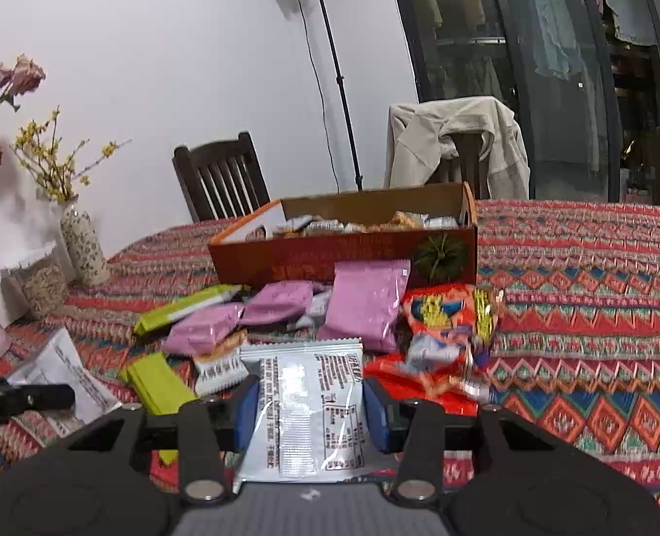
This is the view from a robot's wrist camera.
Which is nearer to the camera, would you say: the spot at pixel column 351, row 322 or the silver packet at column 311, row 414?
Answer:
The silver packet at column 311, row 414.
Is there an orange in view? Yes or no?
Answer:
No.
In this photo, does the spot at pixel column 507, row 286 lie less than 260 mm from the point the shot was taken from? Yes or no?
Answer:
No.
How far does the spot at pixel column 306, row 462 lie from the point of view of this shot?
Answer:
About 109 mm.
